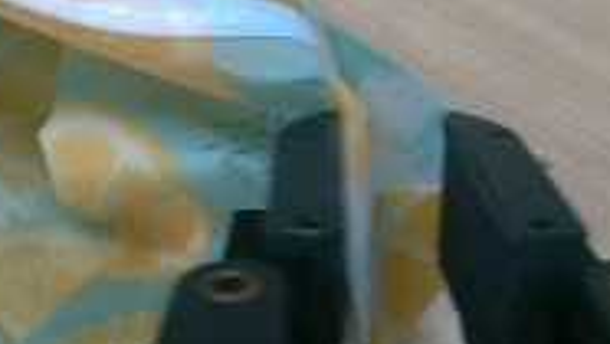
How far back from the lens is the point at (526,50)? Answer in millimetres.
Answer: 165 mm.
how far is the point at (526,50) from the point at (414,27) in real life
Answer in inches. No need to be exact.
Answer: 1 in.
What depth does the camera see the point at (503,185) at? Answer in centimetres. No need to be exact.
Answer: 8 cm.
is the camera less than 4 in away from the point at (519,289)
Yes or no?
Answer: Yes.
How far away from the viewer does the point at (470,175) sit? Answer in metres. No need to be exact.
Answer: 0.09 m.
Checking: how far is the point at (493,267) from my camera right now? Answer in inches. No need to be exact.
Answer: 3 in.
